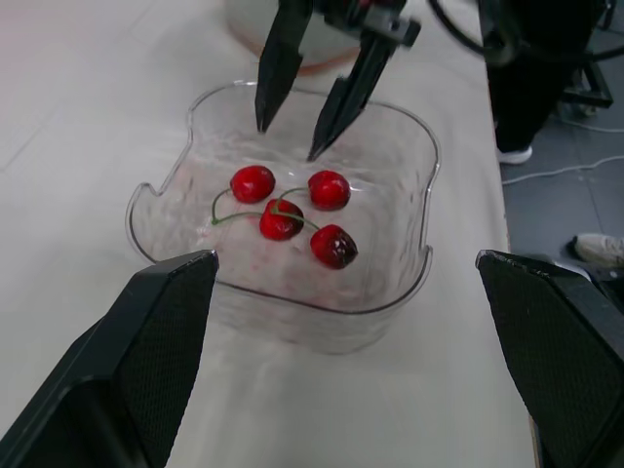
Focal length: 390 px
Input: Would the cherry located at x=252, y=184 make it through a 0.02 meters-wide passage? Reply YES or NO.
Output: NO
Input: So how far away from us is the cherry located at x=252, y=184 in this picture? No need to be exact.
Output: approx. 28 centimeters
